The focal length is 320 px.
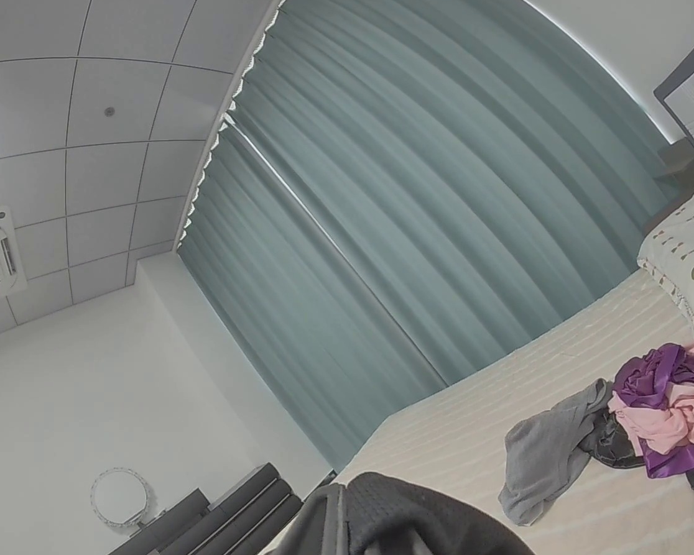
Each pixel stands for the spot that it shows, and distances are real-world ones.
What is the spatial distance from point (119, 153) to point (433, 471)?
104.51 inches

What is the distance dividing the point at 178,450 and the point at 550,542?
118.61 inches

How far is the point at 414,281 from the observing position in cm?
186.6

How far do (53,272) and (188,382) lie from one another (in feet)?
5.363

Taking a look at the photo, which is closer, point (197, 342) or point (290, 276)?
point (290, 276)

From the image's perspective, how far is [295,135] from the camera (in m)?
2.078

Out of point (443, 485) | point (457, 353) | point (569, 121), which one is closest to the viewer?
point (443, 485)

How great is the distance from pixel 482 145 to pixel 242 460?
3.132 m

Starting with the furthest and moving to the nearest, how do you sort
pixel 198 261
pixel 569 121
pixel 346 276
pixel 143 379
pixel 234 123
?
pixel 198 261, pixel 143 379, pixel 234 123, pixel 346 276, pixel 569 121

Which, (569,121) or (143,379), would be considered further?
(143,379)

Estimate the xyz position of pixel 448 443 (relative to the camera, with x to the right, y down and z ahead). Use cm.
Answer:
(33.9, 53.6, 94.2)

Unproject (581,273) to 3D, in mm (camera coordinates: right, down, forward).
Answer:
(1118, -47, 1343)

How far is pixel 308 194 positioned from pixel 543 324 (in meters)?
1.616

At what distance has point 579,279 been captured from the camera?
4.446 feet

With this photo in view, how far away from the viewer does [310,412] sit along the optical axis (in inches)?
107.63

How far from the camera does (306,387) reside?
8.718 ft

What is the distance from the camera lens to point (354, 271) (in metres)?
2.088

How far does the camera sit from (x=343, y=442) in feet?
8.525

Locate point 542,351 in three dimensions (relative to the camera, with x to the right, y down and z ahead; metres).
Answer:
(0.733, 0.258, 1.070)

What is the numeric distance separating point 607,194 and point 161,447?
359.6 centimetres

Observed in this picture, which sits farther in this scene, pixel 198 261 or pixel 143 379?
pixel 198 261

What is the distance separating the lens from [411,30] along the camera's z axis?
59.10 inches

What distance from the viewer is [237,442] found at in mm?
2712
